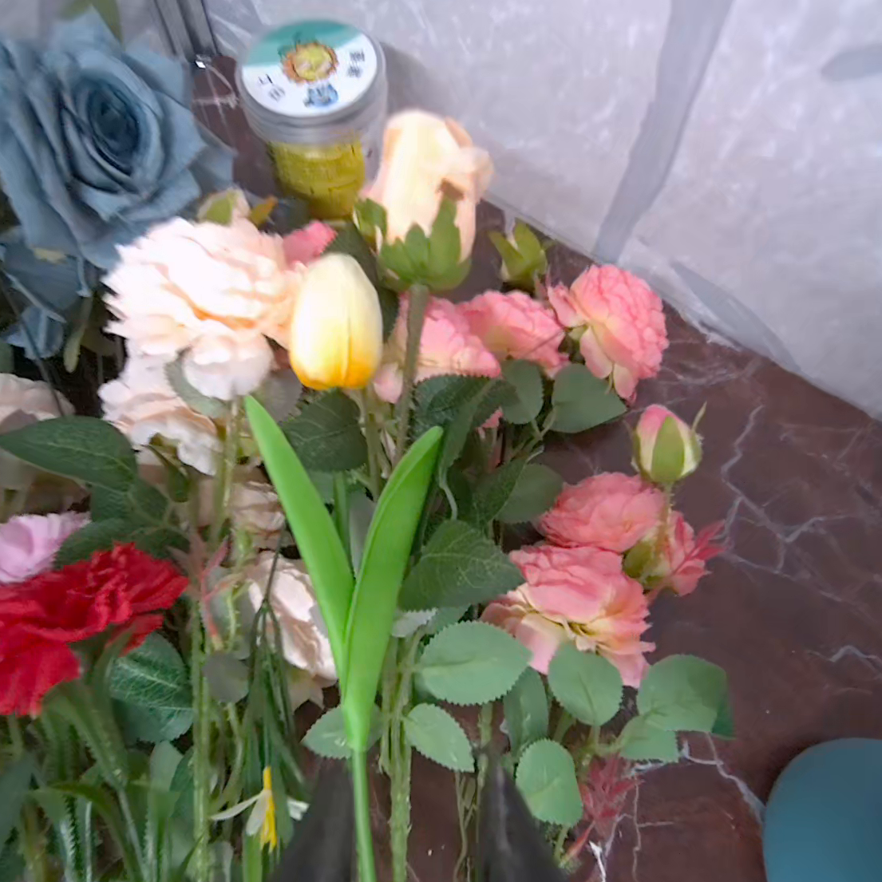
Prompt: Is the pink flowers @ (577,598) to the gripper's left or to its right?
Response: right

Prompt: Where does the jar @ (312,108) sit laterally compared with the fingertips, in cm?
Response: 5.6 cm left

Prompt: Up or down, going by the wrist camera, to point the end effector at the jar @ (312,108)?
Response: up

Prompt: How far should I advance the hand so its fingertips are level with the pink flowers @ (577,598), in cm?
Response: 11.3 cm

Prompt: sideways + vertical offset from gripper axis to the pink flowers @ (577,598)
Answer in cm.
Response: 6.5 cm right; 4.8 cm down

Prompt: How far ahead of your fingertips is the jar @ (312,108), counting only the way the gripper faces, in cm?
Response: 27.9 cm

